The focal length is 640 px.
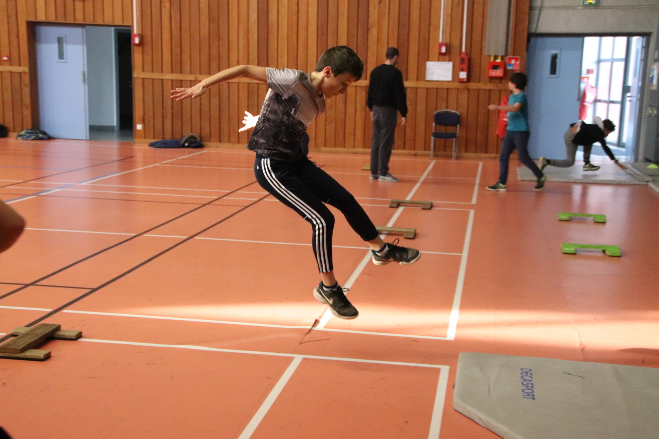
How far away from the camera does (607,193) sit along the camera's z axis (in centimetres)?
851

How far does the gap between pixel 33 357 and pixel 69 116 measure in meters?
12.5

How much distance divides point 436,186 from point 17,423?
719 centimetres

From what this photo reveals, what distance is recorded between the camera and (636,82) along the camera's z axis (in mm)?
12516

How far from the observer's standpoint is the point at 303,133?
3.33 metres

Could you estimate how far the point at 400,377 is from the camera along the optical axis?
9.61 ft

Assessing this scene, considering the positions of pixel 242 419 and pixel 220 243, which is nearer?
pixel 242 419

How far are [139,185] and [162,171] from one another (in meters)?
1.45

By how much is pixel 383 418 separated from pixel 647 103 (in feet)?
37.3

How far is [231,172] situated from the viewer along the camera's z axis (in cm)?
989

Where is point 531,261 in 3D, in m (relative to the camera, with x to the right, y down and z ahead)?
(1.58, 0.33, 5.01)

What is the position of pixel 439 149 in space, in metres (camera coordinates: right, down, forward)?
(2.21, -1.42, 12.94)

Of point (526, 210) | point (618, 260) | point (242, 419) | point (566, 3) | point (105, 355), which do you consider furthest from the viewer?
point (566, 3)

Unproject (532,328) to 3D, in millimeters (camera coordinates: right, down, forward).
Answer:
(1130, 609, 3570)

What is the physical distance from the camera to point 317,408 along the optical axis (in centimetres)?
261

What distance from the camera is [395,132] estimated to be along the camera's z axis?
13242 mm

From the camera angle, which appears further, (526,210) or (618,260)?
(526,210)

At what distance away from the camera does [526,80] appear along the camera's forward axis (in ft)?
26.0

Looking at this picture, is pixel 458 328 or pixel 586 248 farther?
pixel 586 248

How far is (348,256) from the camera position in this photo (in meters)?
5.10

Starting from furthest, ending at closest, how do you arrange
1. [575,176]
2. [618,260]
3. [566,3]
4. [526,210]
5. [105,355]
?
[566,3] → [575,176] → [526,210] → [618,260] → [105,355]

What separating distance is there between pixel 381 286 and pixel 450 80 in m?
9.06

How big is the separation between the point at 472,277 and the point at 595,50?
13292mm
